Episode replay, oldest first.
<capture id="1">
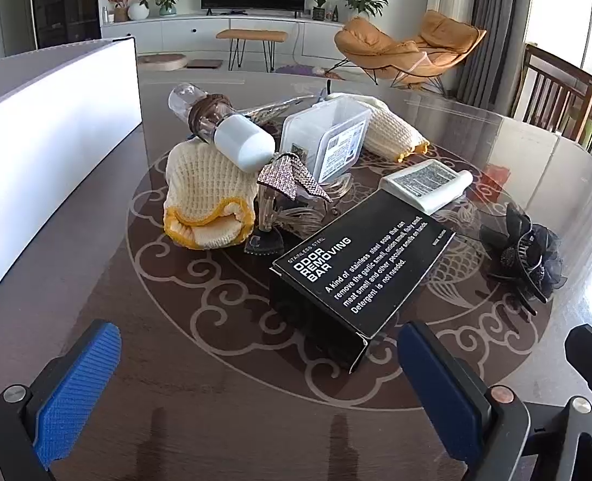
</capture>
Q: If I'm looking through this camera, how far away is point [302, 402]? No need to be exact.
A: 14 centimetres
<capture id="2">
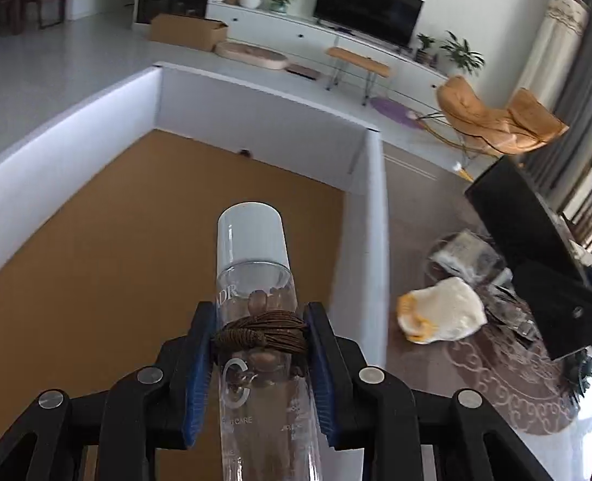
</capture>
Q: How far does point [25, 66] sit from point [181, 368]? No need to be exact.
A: 301 centimetres
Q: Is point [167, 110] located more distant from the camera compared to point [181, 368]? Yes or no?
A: yes
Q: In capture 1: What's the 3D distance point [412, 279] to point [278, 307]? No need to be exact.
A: 7 centimetres
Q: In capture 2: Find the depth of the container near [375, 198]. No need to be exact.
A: 29 centimetres
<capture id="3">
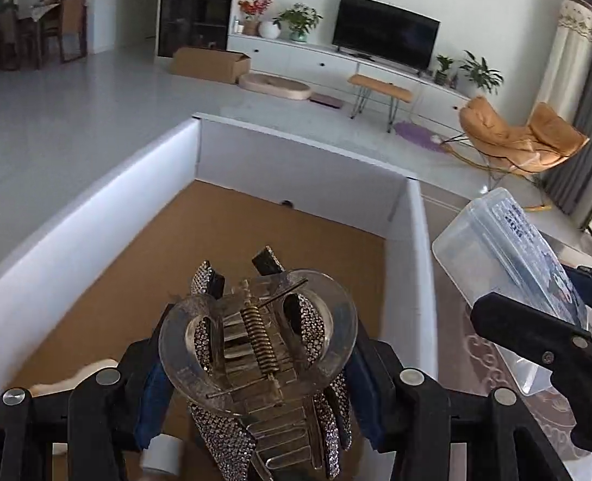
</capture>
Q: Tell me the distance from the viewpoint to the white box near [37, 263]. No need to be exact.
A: 21 centimetres
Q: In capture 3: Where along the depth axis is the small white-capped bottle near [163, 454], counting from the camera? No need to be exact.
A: 18 centimetres
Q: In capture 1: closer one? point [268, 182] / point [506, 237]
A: point [268, 182]
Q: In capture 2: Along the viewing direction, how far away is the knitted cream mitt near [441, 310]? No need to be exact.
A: 31 centimetres
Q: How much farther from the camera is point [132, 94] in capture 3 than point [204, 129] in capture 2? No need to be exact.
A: 182 centimetres
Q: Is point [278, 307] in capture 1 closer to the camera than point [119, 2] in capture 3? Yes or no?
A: yes
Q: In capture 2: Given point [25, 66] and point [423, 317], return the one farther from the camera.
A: point [25, 66]
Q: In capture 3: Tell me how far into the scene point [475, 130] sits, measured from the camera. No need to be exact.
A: 176 centimetres
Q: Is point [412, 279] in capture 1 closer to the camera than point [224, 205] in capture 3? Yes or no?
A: yes
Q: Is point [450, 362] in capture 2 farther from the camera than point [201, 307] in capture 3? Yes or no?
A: yes
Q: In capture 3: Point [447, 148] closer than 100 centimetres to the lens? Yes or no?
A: no
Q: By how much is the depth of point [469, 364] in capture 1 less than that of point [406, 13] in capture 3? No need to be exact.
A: 209 centimetres
